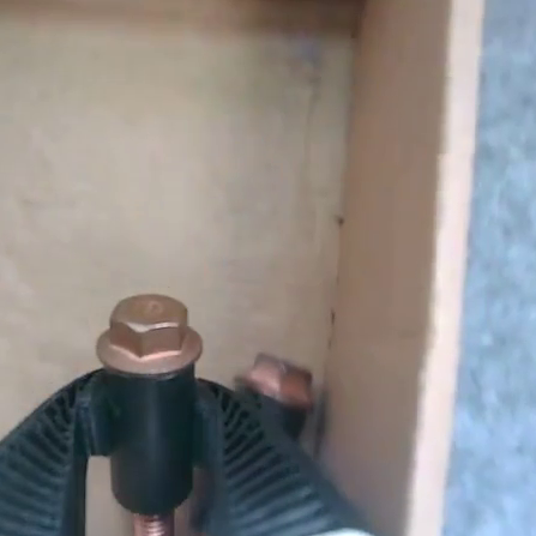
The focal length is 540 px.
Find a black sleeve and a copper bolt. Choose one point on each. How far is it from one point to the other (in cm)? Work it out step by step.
Black sleeve: pixel (148, 451), depth: about 11.3 cm
Copper bolt: pixel (150, 336), depth: about 10.5 cm
Offset in the image plane: about 2.5 cm
Depth offset = 11.3 - 10.5 = 0.8 cm
Total distance = sqrt(offset in the image plane^2 + depth offset^2) = sqrt(2.5^2 + 0.8^2) = 2.6 cm
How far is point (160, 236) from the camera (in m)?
0.163
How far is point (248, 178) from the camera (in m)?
0.161
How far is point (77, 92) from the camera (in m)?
0.171
